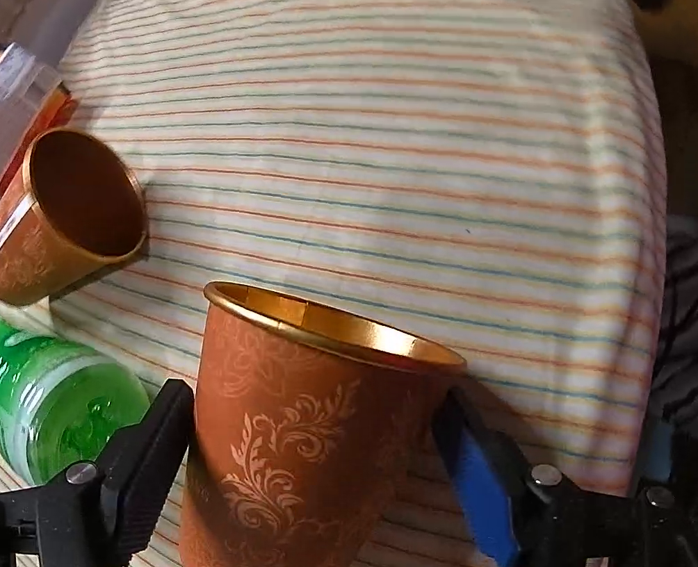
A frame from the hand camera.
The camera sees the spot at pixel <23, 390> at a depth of 11.4 centimetres.
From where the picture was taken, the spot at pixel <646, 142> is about 14.2 centimetres away.
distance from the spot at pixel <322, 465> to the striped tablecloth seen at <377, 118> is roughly 14.2 centimetres
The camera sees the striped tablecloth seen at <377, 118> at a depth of 17.3 centimetres.
